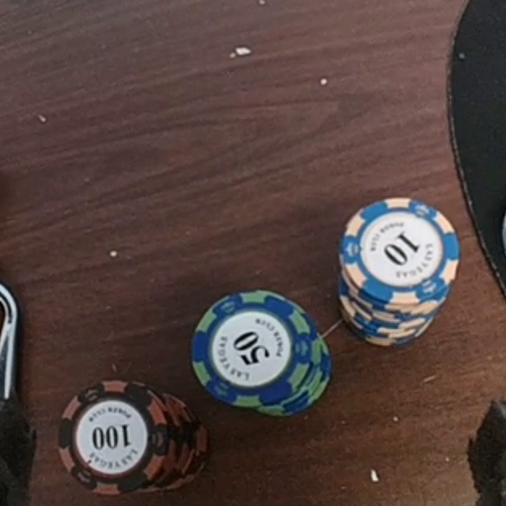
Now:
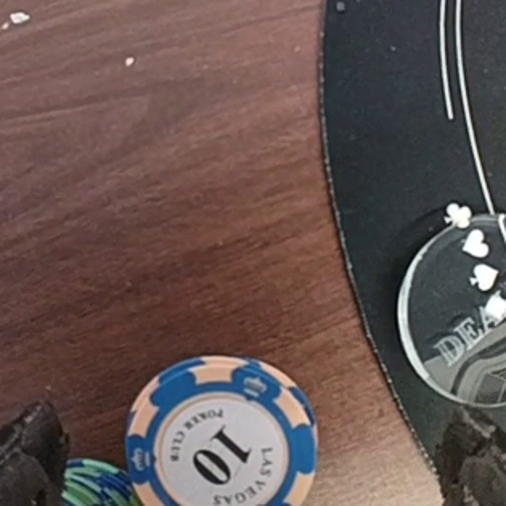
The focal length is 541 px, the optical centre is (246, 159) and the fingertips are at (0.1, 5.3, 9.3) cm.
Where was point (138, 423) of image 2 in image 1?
[353, 228]
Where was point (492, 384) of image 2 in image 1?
out of view
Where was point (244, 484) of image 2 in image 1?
[415, 265]
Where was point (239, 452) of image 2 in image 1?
[412, 246]
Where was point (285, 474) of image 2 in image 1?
[440, 260]
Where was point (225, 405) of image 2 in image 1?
[405, 220]
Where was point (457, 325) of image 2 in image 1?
out of view
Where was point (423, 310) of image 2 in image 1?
out of view
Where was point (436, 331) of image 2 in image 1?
out of view
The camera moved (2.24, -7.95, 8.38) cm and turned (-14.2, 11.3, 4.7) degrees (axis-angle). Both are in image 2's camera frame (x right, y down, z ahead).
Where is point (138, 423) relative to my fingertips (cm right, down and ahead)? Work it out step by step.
Same point in image 1: (353, 228)
Lens distortion: large, but it has little effect on this depth
Corrected for the turn = (353, 228) rotated by (14.2, -11.3, -4.7) degrees = (244, 88)
Parallax in y = 88 − 423 = -335 px
Pixels from centre = 88 − 159 = -71 px
Depth = (focal length × move down − pixels from centre × move ahead) / parallax = (541 × (-7.95) − (-71) × 8.38) / (-335) = (-4300.95 − (-594.98)) / (-335) = -3705.97 / (-335) = 11.1 cm
Right of the camera ≈ -2.4 cm
Down from the camera ≈ 6.0 cm
Offset = (right, down, depth) − fingertips = (-2.4, 6.0, 11.1) − (0.1, 5.3, 9.3) = (-2.5, 0.7, 1.8) cm
Between the fingers? maybe
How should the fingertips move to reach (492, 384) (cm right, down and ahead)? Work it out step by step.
Same point in image 1: out of view, so can't triangulate
Estimated depth ≈ 14.3 cm
Right of the camera ≈ 7.5 cm
Down from the camera ≈ 6.8 cm
Offset = (right, down, depth) − fingertips = (7.5, 6.8, 14.3) − (0.1, 5.3, 9.3) = (7.4, 1.5, 5.0) cm
Between the fingers? no
